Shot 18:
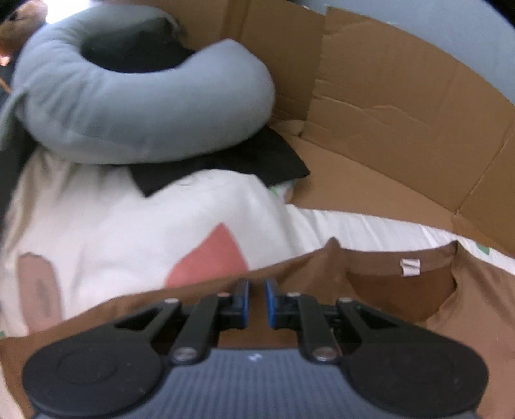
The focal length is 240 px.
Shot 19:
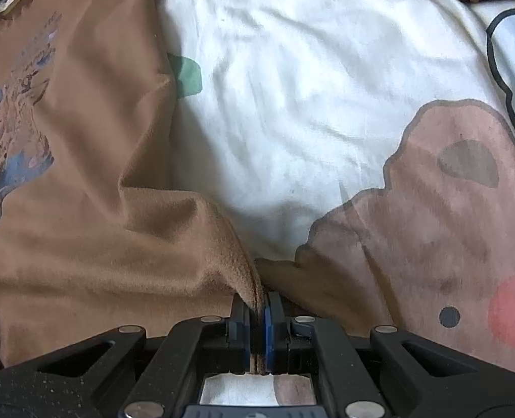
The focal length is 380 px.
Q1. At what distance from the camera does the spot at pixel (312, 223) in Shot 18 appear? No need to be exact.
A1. The spot at pixel (312, 223) in Shot 18 sits about 0.23 metres away.

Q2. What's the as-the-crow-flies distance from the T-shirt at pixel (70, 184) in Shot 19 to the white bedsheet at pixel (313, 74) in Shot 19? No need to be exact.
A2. They're about 0.21 metres apart.

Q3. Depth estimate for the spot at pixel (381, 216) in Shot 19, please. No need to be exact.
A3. About 0.18 metres.

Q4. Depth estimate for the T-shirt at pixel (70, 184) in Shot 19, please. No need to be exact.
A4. It's roughly 0.29 metres from the lens.

